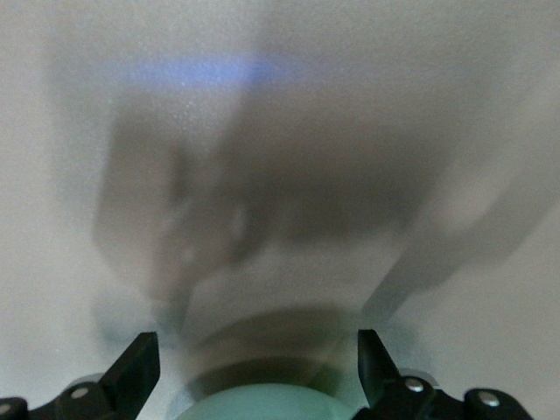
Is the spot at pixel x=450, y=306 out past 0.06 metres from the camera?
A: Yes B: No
A

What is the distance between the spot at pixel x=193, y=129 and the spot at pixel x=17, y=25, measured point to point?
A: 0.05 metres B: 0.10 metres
A

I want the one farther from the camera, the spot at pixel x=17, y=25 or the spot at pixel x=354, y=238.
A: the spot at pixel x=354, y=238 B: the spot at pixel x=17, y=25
A

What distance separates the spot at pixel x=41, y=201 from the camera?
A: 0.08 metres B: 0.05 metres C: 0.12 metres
C

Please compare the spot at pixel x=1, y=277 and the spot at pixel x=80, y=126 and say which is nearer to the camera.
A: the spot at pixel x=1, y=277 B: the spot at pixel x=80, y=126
B

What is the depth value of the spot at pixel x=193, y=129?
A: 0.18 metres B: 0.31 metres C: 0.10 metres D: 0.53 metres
C

